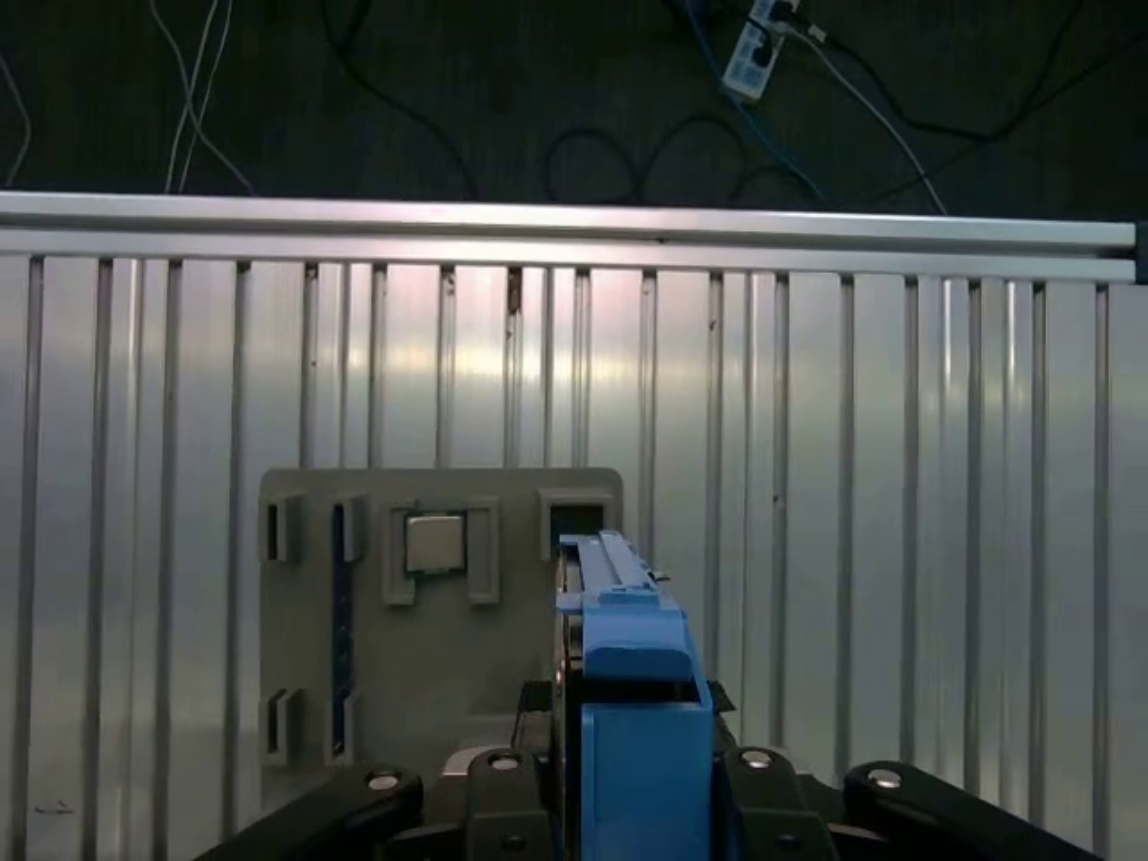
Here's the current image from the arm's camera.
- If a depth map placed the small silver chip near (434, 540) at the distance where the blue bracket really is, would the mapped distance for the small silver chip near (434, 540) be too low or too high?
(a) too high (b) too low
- b
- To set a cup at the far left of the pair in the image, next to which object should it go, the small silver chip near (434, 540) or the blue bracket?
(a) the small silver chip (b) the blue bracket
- a
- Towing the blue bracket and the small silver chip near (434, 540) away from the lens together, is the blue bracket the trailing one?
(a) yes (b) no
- a
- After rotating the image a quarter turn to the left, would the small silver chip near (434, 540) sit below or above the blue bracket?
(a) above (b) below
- b
